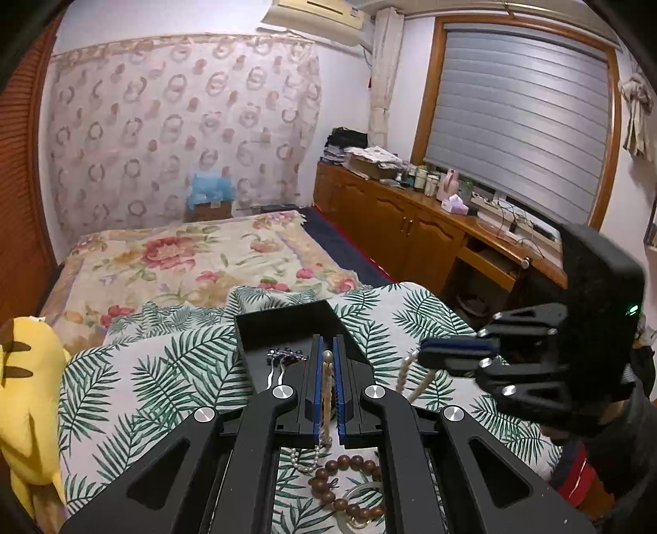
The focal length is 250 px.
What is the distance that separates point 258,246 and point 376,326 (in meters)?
0.875

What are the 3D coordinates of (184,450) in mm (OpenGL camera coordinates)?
(-41, -49, -51)

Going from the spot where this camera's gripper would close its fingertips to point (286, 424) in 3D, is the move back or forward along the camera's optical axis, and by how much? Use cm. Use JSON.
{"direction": "back", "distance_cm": 6.2}

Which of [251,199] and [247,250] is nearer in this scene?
[247,250]

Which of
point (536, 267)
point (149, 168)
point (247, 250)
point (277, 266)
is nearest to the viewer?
point (536, 267)

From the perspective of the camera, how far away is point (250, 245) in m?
1.132

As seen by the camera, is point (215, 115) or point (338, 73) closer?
point (215, 115)

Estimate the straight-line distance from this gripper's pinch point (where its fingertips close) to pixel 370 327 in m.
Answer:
0.281

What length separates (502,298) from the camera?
4.216ft

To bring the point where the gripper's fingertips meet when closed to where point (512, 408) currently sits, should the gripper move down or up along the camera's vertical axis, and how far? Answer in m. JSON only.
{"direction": "down", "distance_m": 0.036}

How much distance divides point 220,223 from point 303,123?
49.16 inches

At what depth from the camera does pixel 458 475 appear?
0.044m

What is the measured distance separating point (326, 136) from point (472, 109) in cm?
130.5

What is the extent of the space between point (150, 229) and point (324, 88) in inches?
71.33

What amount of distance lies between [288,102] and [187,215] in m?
1.226

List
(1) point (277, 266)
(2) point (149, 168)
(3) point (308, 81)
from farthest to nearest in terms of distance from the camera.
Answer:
(3) point (308, 81), (2) point (149, 168), (1) point (277, 266)

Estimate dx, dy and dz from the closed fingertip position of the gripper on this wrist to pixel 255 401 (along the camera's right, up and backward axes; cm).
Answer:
(-2.3, -0.5, 5.7)

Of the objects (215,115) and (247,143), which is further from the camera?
(247,143)

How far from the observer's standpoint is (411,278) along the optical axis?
5.175 feet

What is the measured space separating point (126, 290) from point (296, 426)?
0.976m

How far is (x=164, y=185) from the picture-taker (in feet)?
5.088

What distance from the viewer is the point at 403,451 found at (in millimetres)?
52

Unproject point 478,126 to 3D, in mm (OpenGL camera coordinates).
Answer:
(1070, 1093, -1317)

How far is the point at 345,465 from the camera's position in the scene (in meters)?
0.208

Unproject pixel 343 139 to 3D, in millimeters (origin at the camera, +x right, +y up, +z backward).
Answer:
(137, 1205, -1932)

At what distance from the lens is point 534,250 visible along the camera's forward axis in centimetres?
113.0

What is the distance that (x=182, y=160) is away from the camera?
1.542 metres
